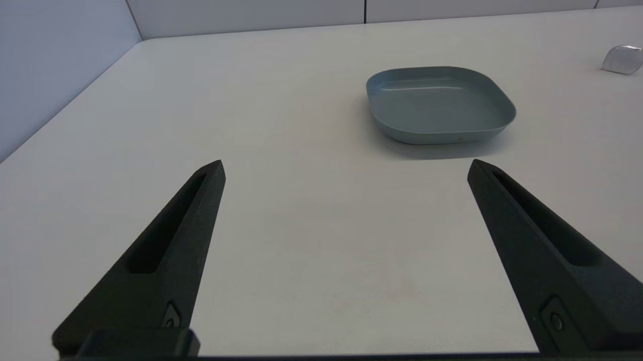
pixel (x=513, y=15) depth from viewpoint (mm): 575
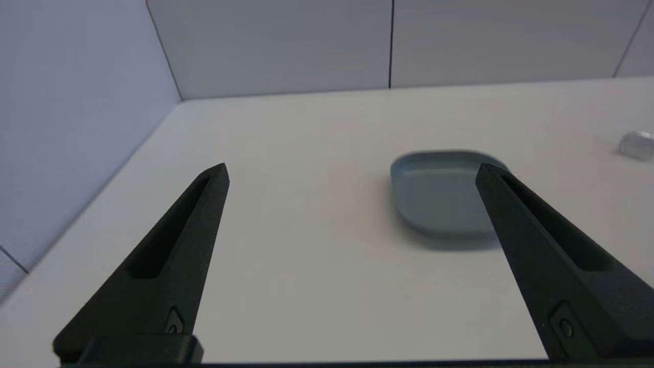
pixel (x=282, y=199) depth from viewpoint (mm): 394
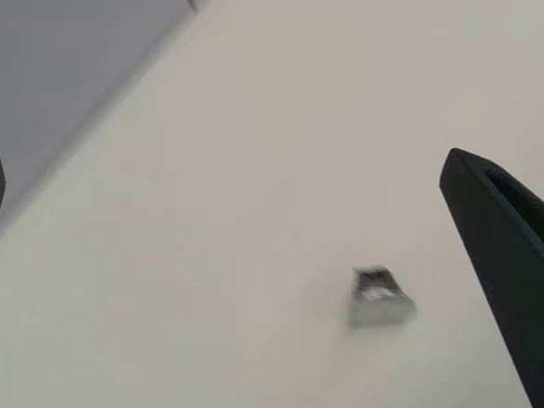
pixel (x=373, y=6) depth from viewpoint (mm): 451
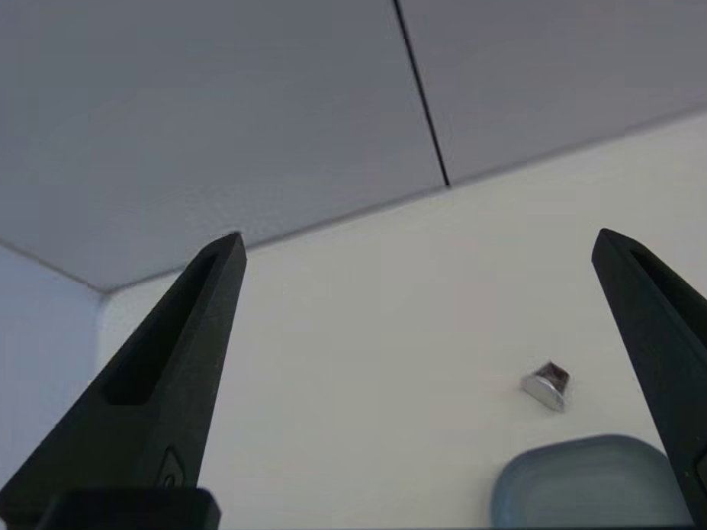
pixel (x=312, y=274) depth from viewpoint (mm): 512
